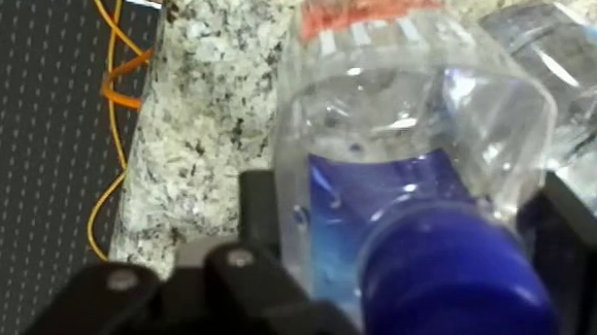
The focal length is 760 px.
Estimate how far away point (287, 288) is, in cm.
11.6
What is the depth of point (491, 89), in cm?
16.4
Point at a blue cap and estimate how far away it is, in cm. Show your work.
Location: (460, 319)
Edge pixels: (362, 291), (545, 291)
Size in the image = 545 - 362 = 183 px
True size ~ 3.0 cm
Depth = focal length * true size / size in the image = 760 * 3.0 / 183 = 12.5 cm
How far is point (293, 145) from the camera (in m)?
0.172
